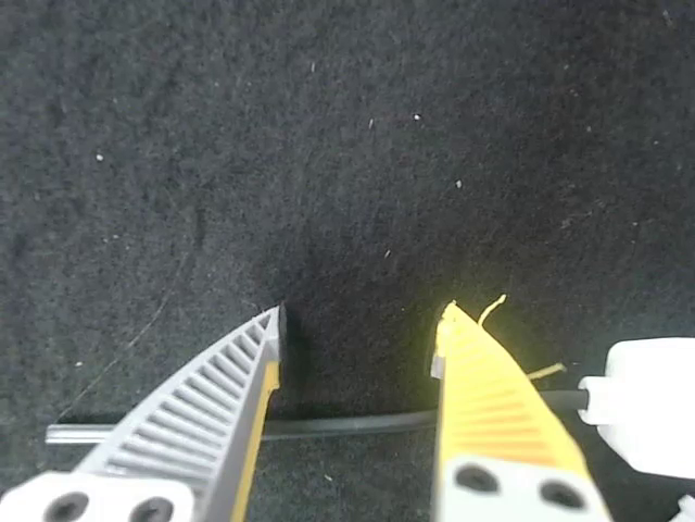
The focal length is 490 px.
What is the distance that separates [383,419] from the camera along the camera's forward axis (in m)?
0.125

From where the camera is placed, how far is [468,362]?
3.99 inches

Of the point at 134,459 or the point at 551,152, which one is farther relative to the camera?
the point at 551,152

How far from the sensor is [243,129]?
0.369 feet

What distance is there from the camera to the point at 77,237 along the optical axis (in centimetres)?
11.4

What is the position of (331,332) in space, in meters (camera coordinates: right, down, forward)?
(-0.001, 0.019, 0.121)

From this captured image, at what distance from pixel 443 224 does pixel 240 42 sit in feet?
0.204

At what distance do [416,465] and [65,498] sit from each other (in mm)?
88

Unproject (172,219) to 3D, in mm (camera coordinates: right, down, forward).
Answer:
(-38, -8, 114)

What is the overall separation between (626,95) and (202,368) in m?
0.116

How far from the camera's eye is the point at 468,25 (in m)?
0.113

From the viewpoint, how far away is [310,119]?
0.371 feet

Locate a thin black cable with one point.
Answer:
(348, 425)

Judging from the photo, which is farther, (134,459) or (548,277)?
(548,277)

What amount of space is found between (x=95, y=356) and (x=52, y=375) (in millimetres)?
11

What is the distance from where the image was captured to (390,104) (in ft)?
0.374

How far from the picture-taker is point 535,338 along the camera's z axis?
12.6 centimetres
